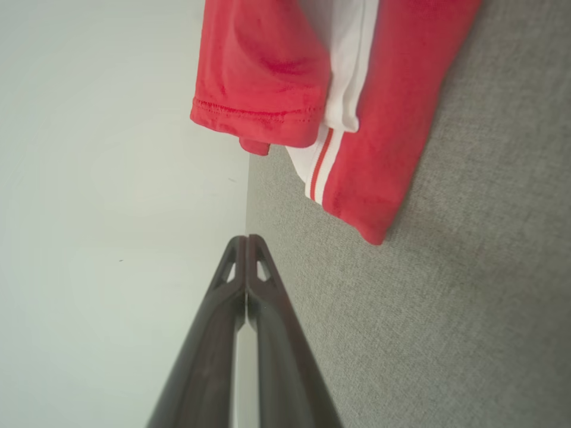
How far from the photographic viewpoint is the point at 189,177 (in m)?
0.577

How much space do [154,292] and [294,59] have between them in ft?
1.968

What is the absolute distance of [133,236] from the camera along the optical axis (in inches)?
22.69

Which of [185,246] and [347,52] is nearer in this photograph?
[347,52]

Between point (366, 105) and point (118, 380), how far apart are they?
80.1 centimetres

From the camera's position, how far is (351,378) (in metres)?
0.208

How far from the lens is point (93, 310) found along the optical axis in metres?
0.587

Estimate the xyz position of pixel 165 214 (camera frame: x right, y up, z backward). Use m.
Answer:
(-0.245, -0.001, -0.583)

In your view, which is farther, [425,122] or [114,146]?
[114,146]

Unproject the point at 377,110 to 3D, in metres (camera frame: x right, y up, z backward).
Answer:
(0.044, 0.049, -0.149)

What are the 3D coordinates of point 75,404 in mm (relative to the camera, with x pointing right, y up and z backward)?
(-513, -466, -629)

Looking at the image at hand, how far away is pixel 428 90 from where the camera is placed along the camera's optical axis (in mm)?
143

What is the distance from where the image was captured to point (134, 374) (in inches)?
25.51

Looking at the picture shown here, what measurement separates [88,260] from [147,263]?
0.378 ft

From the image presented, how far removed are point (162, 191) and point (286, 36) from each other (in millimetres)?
498

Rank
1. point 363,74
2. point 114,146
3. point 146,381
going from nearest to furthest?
point 363,74 < point 114,146 < point 146,381

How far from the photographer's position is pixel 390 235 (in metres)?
0.180

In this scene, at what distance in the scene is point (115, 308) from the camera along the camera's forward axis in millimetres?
598

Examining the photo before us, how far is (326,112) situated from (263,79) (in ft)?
0.119

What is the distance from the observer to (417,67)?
137 mm

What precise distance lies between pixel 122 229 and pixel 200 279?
0.629 feet

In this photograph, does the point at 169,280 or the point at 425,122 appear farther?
the point at 169,280

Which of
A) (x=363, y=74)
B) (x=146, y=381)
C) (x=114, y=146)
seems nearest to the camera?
(x=363, y=74)
